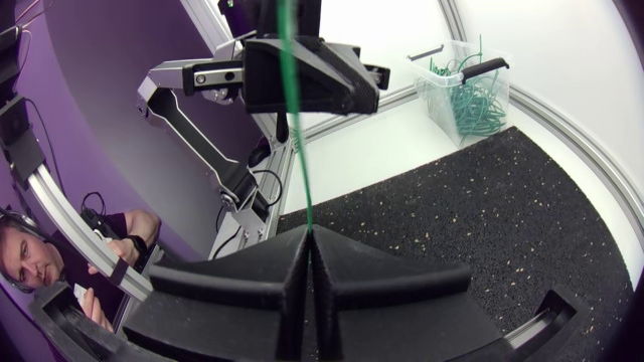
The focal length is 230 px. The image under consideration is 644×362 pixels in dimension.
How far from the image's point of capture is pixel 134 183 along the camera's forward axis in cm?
109.4

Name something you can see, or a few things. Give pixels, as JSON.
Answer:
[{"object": "tie", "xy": [306, 191]}, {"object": "transparent bin", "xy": [464, 86]}]

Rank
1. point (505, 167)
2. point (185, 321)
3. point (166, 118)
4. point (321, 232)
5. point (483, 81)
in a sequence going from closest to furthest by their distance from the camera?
point (185, 321) < point (321, 232) < point (505, 167) < point (483, 81) < point (166, 118)

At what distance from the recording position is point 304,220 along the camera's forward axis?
47.5 cm

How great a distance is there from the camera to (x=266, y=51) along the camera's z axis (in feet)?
0.41

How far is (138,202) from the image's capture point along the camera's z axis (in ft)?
3.59

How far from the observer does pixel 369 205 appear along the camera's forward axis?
0.42m

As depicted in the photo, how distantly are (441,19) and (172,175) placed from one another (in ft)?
5.73

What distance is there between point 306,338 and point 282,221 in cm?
28.0

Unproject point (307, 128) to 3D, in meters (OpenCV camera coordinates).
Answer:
(-0.019, -0.149, 0.814)

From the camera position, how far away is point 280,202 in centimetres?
56.1

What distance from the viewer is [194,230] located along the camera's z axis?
4.694 feet

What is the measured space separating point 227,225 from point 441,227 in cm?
55.6

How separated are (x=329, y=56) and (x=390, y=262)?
0.11 meters

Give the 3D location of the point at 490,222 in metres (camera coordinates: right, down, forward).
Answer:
(0.263, 0.079, 0.256)

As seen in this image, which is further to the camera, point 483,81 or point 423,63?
point 423,63

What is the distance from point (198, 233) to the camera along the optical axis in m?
1.45

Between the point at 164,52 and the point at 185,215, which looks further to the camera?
the point at 185,215
